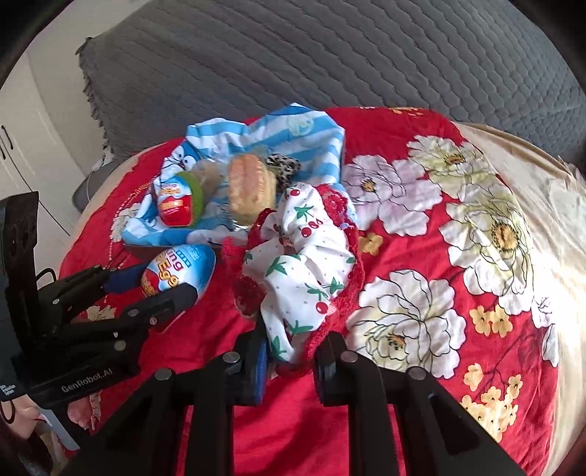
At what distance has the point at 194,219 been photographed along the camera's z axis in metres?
0.28

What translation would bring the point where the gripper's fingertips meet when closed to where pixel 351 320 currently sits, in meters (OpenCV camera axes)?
(0.048, 0.017, 0.047)

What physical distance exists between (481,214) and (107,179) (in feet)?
3.11

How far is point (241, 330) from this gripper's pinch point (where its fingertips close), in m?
0.09

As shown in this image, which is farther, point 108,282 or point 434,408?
point 108,282

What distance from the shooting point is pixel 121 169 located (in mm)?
536

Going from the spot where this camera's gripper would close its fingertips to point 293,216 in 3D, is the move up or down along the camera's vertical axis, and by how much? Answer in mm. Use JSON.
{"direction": "up", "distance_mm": 58}

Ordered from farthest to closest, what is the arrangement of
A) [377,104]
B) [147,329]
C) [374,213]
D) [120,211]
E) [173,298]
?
[377,104], [120,211], [374,213], [173,298], [147,329]

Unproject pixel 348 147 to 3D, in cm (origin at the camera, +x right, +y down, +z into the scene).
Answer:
(9.1, -17.2, 32.0)

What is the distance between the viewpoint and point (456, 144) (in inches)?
10.27

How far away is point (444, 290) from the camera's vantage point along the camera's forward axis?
6.41 inches

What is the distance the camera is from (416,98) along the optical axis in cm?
40.8

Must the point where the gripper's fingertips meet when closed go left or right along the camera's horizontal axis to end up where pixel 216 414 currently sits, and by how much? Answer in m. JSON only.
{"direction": "left", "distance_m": 0.022}

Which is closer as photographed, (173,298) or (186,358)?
(173,298)

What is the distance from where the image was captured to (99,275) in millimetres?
134

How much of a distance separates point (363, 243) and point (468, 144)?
0.939 feet

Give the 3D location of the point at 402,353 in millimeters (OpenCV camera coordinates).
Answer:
(88, 77, 150)

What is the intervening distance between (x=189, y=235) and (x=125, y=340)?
0.16 metres

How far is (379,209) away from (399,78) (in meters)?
0.45

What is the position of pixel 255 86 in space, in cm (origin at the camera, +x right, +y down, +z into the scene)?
(-9.2, -44.1, 45.8)

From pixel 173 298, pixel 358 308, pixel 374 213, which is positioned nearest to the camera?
pixel 173 298

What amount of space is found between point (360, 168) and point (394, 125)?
15.2cm

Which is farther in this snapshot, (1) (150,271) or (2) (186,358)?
(2) (186,358)

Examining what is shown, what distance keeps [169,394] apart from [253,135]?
345mm

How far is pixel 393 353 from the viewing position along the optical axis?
0.15m

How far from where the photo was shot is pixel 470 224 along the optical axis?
0.19 metres

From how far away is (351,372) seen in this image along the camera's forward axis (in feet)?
0.23
